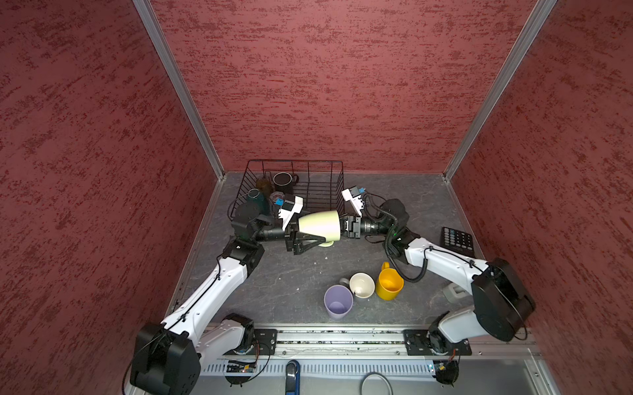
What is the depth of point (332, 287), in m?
0.741
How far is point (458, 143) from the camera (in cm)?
114.1
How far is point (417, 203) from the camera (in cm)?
112.8
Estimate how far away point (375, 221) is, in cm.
67.7
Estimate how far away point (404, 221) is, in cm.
60.3
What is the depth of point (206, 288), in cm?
48.2
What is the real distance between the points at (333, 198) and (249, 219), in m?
0.623
